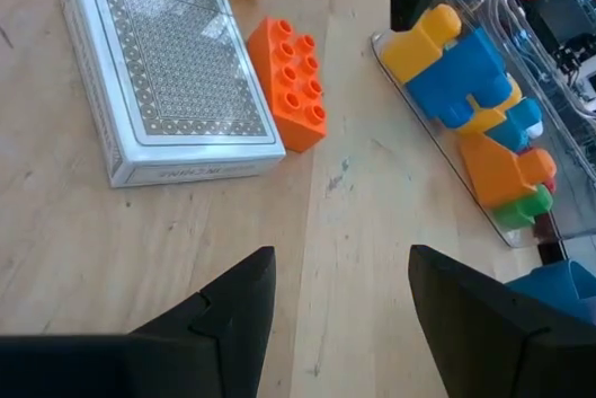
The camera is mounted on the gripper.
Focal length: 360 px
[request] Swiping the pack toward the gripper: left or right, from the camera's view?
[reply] right
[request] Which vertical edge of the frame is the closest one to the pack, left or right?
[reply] left
